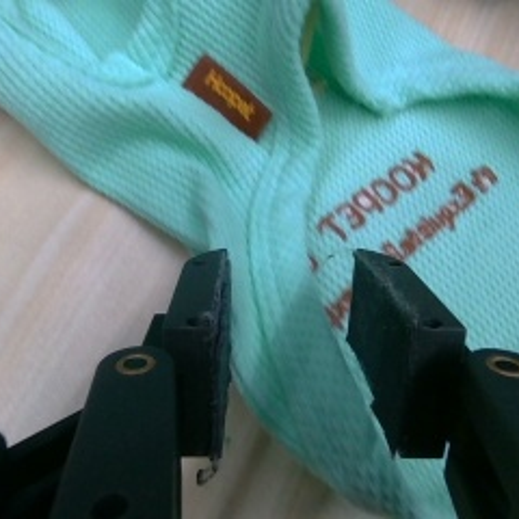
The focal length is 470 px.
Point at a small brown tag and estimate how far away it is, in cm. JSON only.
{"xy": [210, 81], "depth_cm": 14.5}
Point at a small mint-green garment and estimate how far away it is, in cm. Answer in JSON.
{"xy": [431, 158], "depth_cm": 15.5}
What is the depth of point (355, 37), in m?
0.163
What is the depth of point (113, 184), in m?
0.142
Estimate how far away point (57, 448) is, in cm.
6.3
